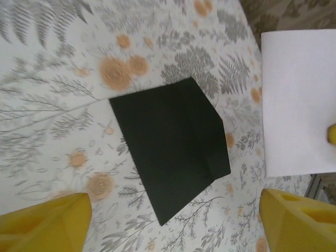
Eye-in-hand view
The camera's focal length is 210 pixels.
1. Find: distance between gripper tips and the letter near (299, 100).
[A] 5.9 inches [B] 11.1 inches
A
